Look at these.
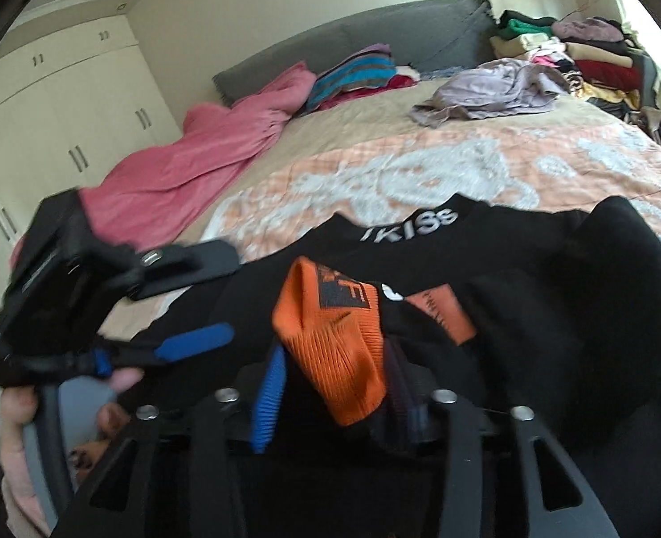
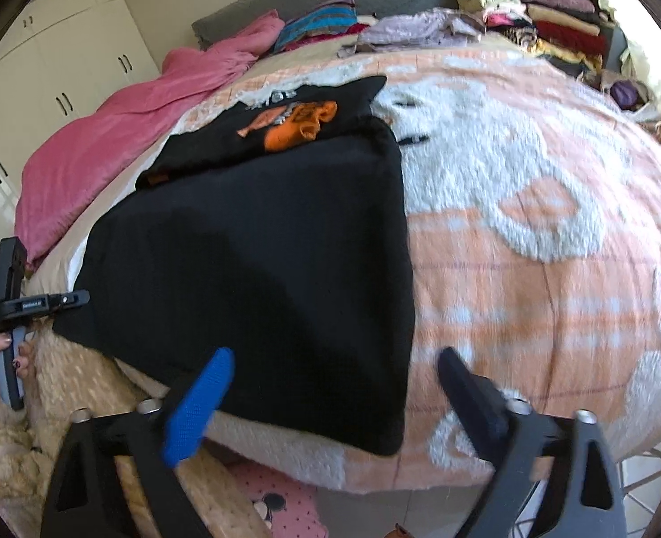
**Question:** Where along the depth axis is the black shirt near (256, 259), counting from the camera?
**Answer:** 0.168 m.

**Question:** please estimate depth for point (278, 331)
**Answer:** 0.145 m.

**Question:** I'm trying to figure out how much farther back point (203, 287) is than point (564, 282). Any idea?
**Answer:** 0.068 m.

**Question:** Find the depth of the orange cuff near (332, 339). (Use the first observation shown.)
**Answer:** 0.112 m.

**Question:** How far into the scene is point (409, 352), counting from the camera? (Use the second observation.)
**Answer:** 0.121 m.

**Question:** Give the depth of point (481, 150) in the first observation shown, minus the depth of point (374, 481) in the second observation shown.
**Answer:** 0.228 m.

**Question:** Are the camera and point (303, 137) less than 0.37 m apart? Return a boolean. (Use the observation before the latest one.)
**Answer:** False

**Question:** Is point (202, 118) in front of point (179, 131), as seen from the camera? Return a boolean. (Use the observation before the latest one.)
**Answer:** True

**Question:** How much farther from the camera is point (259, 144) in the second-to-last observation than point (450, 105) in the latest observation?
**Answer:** 0.663 m.

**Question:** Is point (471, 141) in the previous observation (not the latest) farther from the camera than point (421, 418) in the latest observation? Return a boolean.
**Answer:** True

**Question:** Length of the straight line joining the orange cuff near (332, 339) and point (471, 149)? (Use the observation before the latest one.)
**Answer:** 0.394 m.

